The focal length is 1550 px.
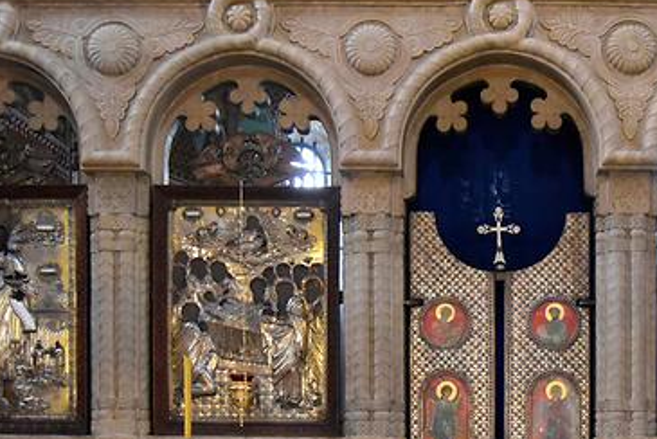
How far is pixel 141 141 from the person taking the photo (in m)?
9.33

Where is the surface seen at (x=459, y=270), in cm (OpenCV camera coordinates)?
(79, 31, 937)

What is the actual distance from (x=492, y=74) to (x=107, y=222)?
2436mm

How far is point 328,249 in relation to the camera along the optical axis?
9.38 metres

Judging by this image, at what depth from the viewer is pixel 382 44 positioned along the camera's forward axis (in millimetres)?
9171

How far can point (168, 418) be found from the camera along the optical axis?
9.32 metres

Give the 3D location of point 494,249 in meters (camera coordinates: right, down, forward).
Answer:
(1.01, 0.18, 9.47)

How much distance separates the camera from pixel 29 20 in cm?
946

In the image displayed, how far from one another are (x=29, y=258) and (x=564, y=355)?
3267 millimetres

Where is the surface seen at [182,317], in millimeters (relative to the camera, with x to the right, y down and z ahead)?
(-863, 588, 9418)

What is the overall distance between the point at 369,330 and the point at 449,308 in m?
0.56

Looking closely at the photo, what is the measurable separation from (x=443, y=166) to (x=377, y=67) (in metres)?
0.82

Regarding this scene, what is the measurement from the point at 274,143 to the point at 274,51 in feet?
2.06

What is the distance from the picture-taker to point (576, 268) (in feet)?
30.6

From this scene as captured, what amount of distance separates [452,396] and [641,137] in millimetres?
1919

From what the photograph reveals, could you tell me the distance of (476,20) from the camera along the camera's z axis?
910 cm

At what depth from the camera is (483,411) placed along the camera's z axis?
9.30 m

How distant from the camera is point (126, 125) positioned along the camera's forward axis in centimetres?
934
